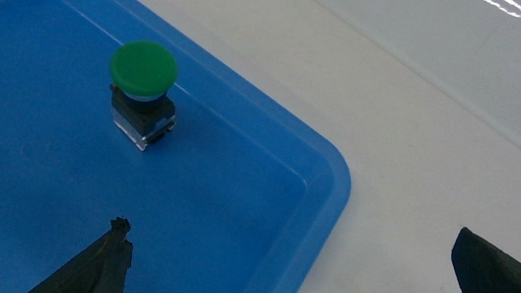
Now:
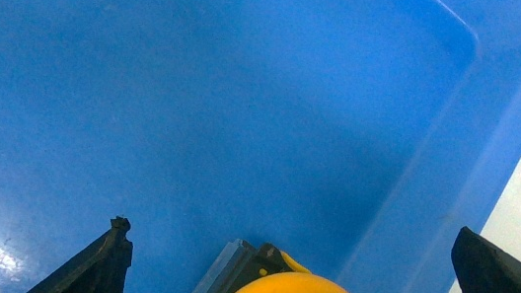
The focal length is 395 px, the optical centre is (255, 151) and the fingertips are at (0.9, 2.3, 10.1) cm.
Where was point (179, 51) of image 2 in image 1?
[114, 203]
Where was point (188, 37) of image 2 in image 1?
[120, 194]
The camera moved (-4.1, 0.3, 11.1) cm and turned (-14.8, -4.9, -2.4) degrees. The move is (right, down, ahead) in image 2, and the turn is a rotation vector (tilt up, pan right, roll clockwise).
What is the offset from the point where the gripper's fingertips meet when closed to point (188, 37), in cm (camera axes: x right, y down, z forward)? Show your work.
Match in image 1: (120, 194)
Lens distortion: small
With the camera's turn undone = (120, 194) rotated by (14.8, 4.9, 2.4) degrees = (157, 87)
Shift in y = 87 − 37 = 50 px
Pixels from centre = 87 − 151 = -64 px
Depth = (focal length × move down − pixels from centre × move ahead) ÷ shift = (395 × 0.3 − (-64) × 11.1) ÷ 50 = (118.5 − (-710.4)) ÷ 50 = 828.9 ÷ 50 = 16.6 cm
Right of the camera = (x − centre x) × depth ÷ focal length = (188 − 255) × 16.6 ÷ 395 = -2.8 cm
Down from the camera = (y − centre y) × depth ÷ focal length = (37 − 151) × 16.6 ÷ 395 = -4.8 cm
From the fingertips = (right, down, depth) − fingertips = (-2.8, -4.8, 16.6) − (0.9, 2.3, 10.1) = (-3.7, -7.1, 6.5) cm
Between the fingers? no
